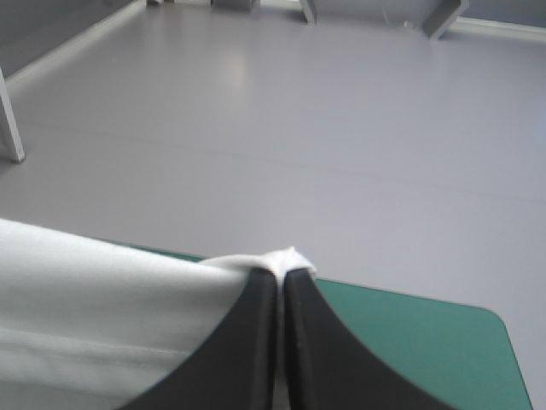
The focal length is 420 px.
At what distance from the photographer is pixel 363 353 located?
0.248ft

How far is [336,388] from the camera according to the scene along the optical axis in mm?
64

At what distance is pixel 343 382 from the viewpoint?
0.216 feet

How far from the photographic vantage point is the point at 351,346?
0.080m

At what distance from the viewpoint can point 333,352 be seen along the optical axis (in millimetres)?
76
